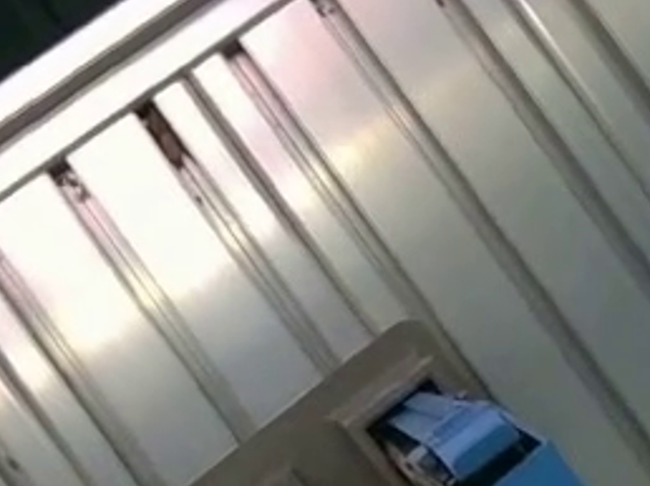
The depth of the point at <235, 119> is 39 cm.
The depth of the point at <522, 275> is 39 cm.
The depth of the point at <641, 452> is 38 cm.
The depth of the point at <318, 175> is 39 cm.
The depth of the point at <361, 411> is 34 cm.
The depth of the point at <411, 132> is 39 cm.
